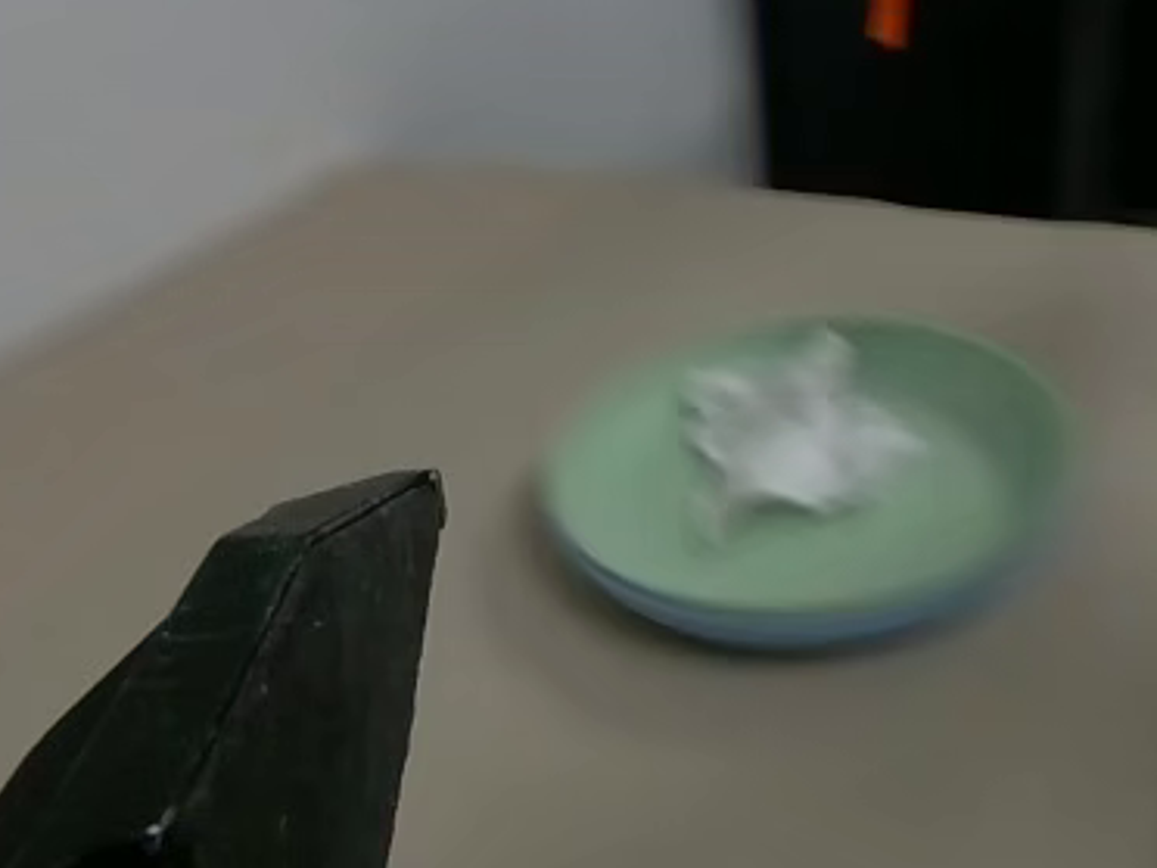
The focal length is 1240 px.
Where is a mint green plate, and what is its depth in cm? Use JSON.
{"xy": [971, 505], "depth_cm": 41.9}
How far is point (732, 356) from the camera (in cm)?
50.2
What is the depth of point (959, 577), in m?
0.386
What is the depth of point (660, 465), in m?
0.457
